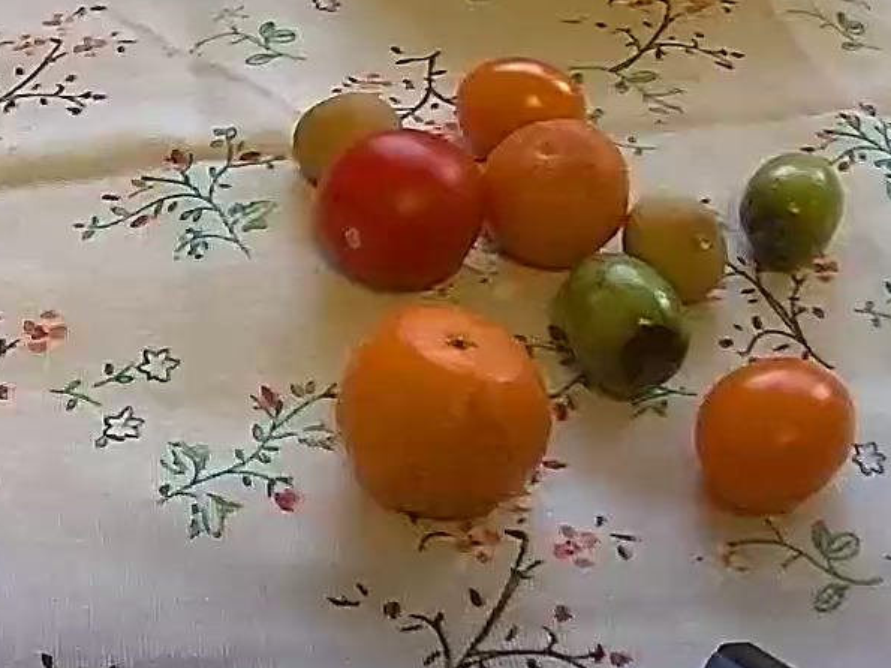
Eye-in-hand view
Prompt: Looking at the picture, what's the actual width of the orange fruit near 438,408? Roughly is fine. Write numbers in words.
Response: Four centimetres

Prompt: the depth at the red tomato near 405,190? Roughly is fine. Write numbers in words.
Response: Twenty-six centimetres

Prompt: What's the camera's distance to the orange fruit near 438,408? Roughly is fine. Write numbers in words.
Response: Twenty-one centimetres

